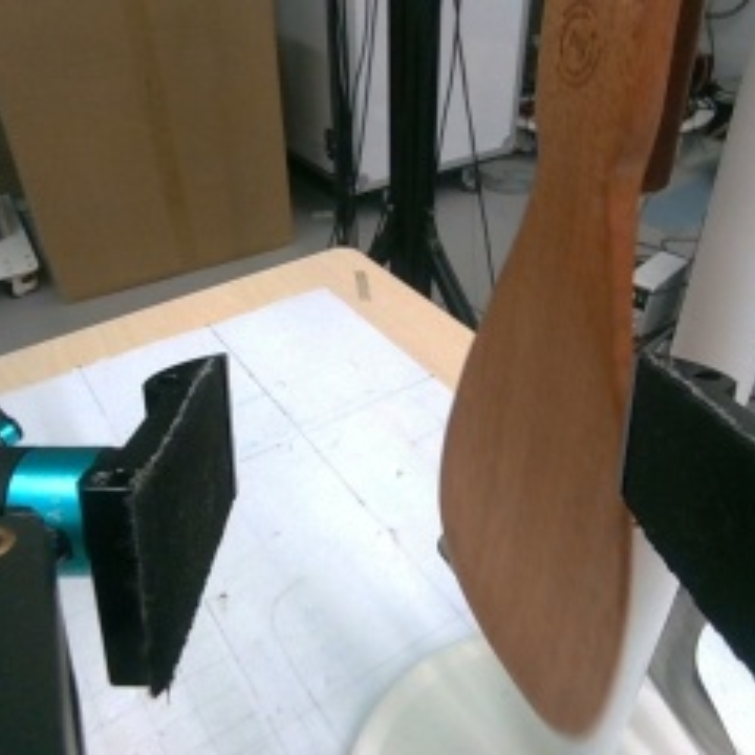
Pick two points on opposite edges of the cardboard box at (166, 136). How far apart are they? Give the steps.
True span: about 72.7 cm
Edges: (14, 150), (280, 126)
Apparent span = sqrt((280 - 14)^2 + (150 - 126)^2) = 267 px
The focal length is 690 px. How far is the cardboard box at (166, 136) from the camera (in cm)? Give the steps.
Distance = focal length * true span / apparent span = 690 * 72.7 / 267 = 187.9 cm
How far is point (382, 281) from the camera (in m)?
0.783
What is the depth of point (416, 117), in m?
1.461
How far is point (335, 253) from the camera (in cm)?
84.3
